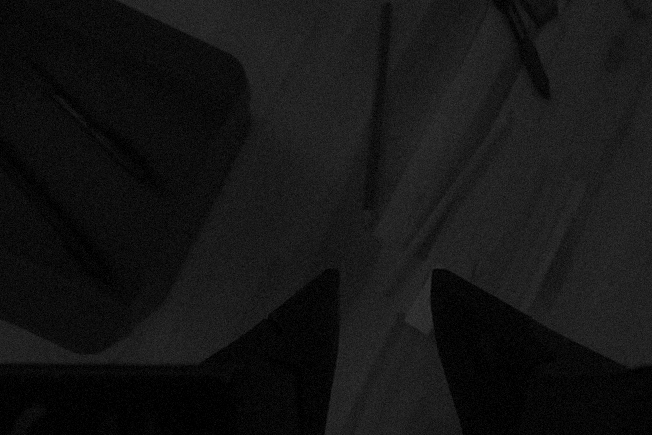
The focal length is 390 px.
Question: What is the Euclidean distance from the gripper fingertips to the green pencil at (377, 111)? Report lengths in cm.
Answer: 21.3 cm

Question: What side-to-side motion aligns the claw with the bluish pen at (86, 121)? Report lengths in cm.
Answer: left by 20.2 cm

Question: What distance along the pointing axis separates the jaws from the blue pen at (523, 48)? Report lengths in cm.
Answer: 23.8 cm

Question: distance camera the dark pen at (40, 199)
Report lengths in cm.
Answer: 26.8 cm

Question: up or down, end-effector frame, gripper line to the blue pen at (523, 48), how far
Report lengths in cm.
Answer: up by 7.8 cm

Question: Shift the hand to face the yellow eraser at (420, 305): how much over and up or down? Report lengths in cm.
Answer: right by 3.7 cm, then down by 10.2 cm

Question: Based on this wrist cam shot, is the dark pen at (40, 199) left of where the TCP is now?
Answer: yep

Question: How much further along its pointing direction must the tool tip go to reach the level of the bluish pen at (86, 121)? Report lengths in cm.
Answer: 18.4 cm

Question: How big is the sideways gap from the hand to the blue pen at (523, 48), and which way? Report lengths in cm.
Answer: right by 12.1 cm

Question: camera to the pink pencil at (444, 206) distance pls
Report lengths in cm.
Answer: 29.1 cm

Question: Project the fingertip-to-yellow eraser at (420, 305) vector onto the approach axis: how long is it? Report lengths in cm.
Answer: 15.5 cm

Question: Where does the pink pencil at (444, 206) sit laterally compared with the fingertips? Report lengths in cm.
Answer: right by 5.5 cm

